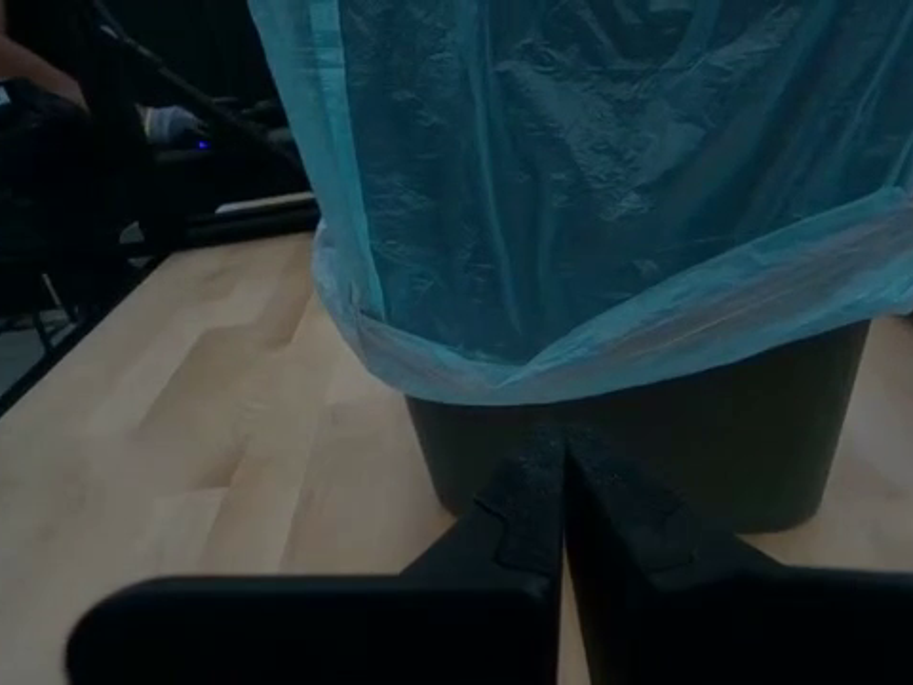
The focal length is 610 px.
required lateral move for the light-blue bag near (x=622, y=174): right
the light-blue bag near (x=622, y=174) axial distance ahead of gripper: 95 millimetres
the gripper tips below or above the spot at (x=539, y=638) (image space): above
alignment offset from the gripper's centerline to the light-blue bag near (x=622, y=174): right: 27 millimetres, up: 39 millimetres
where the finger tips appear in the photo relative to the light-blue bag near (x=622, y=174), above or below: below
